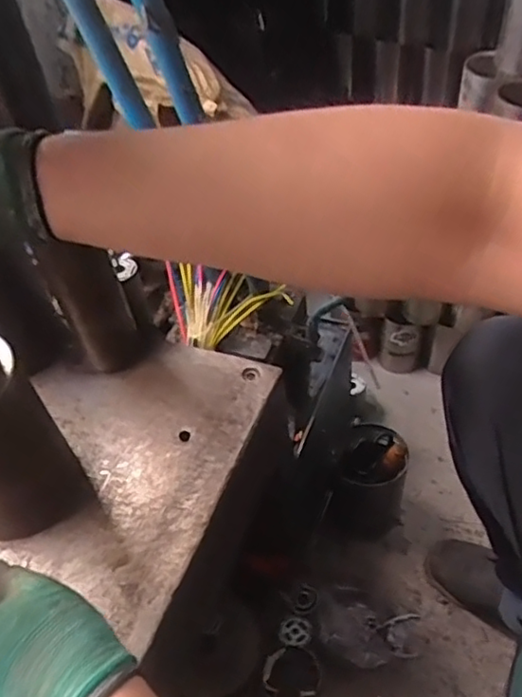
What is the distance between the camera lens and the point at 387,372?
1.255m

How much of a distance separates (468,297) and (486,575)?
0.662 m

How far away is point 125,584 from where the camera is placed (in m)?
0.503

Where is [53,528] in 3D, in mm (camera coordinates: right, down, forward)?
(-185, 167, 545)

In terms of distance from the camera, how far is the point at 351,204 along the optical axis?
335 millimetres

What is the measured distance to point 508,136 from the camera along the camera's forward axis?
1.047ft

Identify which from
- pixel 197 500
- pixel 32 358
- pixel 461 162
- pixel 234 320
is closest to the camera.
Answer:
pixel 461 162

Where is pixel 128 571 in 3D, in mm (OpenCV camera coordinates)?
(-115, 197, 511)

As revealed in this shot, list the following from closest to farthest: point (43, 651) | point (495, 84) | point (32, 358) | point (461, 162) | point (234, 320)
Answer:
point (461, 162), point (43, 651), point (32, 358), point (234, 320), point (495, 84)

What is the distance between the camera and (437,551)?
2.931 ft

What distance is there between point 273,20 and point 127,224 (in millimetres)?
1326

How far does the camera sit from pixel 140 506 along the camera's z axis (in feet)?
1.832

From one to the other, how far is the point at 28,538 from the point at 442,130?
0.463m

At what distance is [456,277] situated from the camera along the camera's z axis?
0.343 m

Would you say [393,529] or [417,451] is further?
[417,451]

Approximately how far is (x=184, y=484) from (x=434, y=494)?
612 millimetres

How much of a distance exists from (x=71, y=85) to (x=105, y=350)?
3.135 ft

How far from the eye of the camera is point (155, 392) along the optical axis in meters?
0.663

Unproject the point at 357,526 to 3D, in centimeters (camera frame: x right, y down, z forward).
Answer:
(16.5, 30.6, 97.2)

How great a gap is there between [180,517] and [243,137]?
13.36 inches

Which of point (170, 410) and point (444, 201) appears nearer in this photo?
point (444, 201)

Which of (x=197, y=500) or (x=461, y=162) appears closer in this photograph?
(x=461, y=162)

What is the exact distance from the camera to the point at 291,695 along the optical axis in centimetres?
76.2
